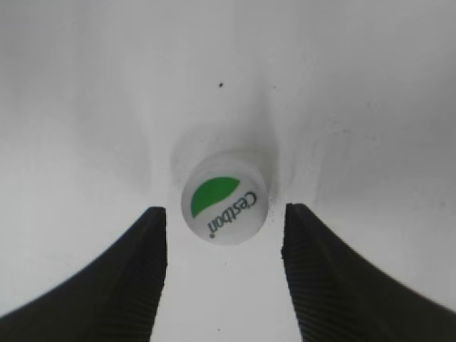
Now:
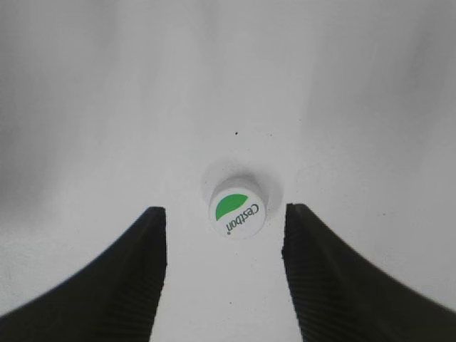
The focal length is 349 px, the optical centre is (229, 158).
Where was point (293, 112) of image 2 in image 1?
[306, 49]
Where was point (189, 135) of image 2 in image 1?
[150, 89]
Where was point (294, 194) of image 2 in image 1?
[309, 177]
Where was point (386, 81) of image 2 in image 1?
out of view
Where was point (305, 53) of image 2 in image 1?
out of view
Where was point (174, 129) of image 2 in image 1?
[127, 81]
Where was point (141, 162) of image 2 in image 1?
[81, 134]
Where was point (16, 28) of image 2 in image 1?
out of view
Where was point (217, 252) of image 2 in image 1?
[198, 263]
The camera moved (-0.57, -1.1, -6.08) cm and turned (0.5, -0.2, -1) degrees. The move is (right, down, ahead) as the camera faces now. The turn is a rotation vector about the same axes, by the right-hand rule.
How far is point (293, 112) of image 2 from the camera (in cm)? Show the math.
In image 1: (306, 49)
Lens distortion: small
Without the rotation = (306, 49) rotated by (-0.5, 0.2, 1) degrees = (309, 54)
Shift in y = 54 − 112 = -58 px
Pixels from centre = 54 − 158 = -104 px
Depth = (focal length × move down − pixels from centre × move ahead) ÷ shift = (349 × (-1.1) − (-104) × (-6.08)) ÷ (-58) = (-383.9 − 632.32) ÷ (-58) = -1016.22 ÷ (-58) = 17.5 cm
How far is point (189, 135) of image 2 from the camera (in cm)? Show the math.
In image 1: (150, 89)
Lens distortion: small
Without the rotation = (150, 89) rotated by (-0.5, 0.2, 1) degrees = (153, 91)
Shift in y = 91 − 135 = -44 px
Pixels from centre = 91 − 158 = -67 px
Depth = (focal length × move down − pixels from centre × move ahead) ÷ shift = (349 × (-1.1) − (-67) × (-6.08)) ÷ (-44) = (-383.9 − 407.36) ÷ (-44) = -791.26 ÷ (-44) = 18.0 cm
